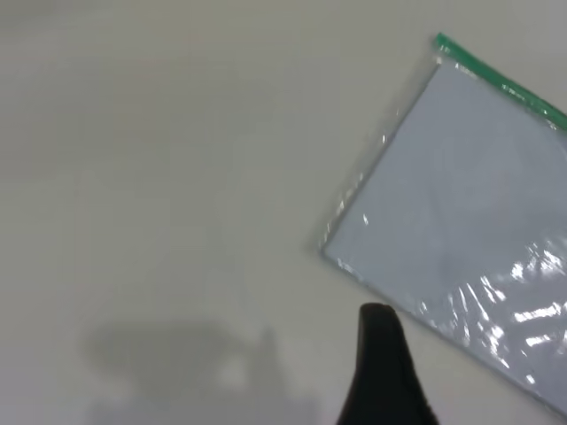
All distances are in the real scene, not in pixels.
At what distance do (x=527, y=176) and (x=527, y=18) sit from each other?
16.5 centimetres

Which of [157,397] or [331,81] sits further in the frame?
[331,81]

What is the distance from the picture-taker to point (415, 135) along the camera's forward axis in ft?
1.568

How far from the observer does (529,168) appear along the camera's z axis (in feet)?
1.591

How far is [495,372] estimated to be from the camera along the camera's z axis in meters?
0.439

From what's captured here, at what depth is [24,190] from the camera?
417 millimetres

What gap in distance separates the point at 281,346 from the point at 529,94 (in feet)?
1.064

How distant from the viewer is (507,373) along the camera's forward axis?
43.9 centimetres

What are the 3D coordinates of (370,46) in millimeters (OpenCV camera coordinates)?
(74, -157, 496)

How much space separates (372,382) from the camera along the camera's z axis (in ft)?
0.313

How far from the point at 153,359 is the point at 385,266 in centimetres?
19.5

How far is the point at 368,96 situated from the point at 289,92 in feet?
0.232

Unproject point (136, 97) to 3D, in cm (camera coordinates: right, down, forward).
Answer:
(-12.5, -10.0, 44.9)

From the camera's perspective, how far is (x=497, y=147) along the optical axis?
1.594ft

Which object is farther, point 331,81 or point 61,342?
point 331,81

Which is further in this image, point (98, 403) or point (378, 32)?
point (378, 32)

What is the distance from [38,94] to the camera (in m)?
0.437

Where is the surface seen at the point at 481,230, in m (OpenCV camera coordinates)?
(0.163, 0.010, 0.464)

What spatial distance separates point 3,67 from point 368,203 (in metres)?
0.315

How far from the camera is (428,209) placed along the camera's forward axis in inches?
18.19

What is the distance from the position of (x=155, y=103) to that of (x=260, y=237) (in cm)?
14.2
